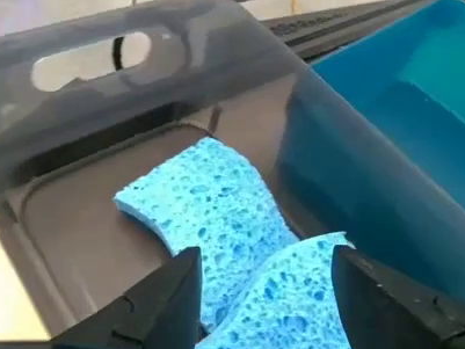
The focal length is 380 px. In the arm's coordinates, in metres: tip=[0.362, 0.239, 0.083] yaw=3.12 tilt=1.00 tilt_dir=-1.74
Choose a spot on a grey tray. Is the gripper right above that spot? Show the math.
Grey tray: at (77, 50)
Going straight down, the gripper lands at: (233, 305)
Gap right in the image ≈ -0.076 m
Gap up in the image ≈ 0.097 m
Image right, in the arm's axes = (cos(yaw), sin(yaw)) = (cos(3.12), sin(3.12)) = (-1.000, 0.022)
Image up, in the arm's axes = (-sin(yaw), cos(yaw)) = (-0.022, -1.000)
Move = gap right · image right + gap up · image up = -0.076 · (-1.000, 0.022) + 0.097 · (-0.022, -1.000) = (0.074, -0.099) m
Goal = tip + move = (0.362, 0.239) + (0.074, -0.099) = (0.436, 0.140) m
Length of the move = √(0.074² + (-0.099)²) = 0.124 m
Lined up (within 0.02 m)? 0.124 ≥ 0.02, so no
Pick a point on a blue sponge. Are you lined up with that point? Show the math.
Blue sponge: at (291, 328)
Going straight down, the gripper lands at: (233, 305)
Gap right in the image ≈ 0.023 m
Gap up in the image ≈ -0.007 m
Image right, in the arm's axes = (cos(yaw), sin(yaw)) = (cos(3.12), sin(3.12)) = (-1.000, 0.022)
Image up, in the arm's axes = (-sin(yaw), cos(yaw)) = (-0.022, -1.000)
Move = gap right · image right + gap up · image up = 0.023 · (-1.000, 0.022) + (-0.007) · (-0.022, -1.000) = (-0.023, 0.008) m
Goal = tip + move = (0.362, 0.239) + (-0.023, 0.008) = (0.339, 0.247) m
Length of the move = √((-0.023)² + 0.008²) = 0.024 m
Lined up (within 0.02 m)? 0.024 ≥ 0.02, so no
